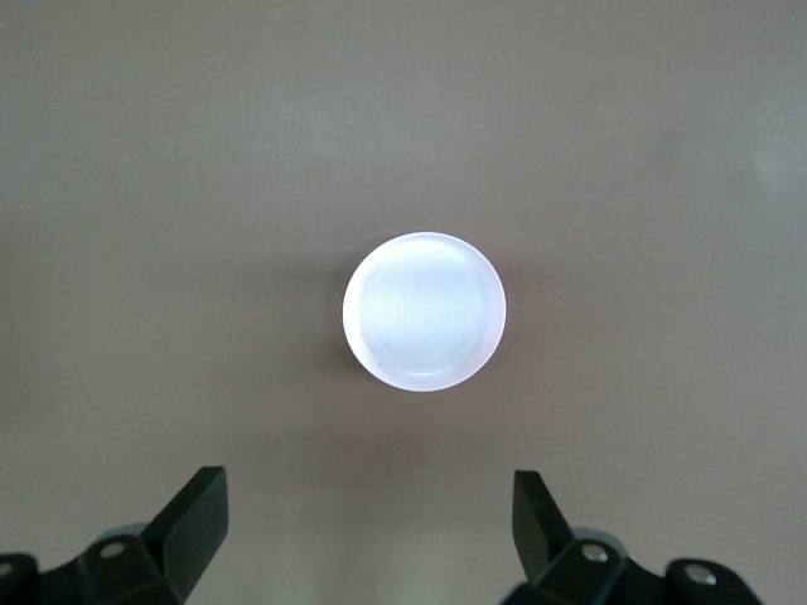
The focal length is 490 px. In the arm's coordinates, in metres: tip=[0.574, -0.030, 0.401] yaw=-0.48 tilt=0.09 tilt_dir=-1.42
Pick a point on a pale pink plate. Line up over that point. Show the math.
Pale pink plate: pixel (424, 313)
Going straight down, the gripper lands at: (374, 290)
Gap right in the picture ≈ 0.058 m
Gap up in the picture ≈ -0.029 m
Picture right, in the arm's axes = (cos(yaw), sin(yaw)) = (cos(-0.48), sin(-0.48)) = (0.887, -0.462)
Picture up, in the arm's axes = (-sin(yaw), cos(yaw)) = (0.462, 0.887)
Move = gap right × picture right + gap up × picture up = 0.058 × (0.887, -0.462) + (-0.029) × (0.462, 0.887) = (0.038, -0.053) m
New position = tip + move = (0.574, -0.030) + (0.038, -0.053) = (0.612, -0.083) m
Distance to move = √(0.038² + (-0.053)²) = 0.065 m
Lined up already (within 0.02 m)? 0.065 ≥ 0.02, so no
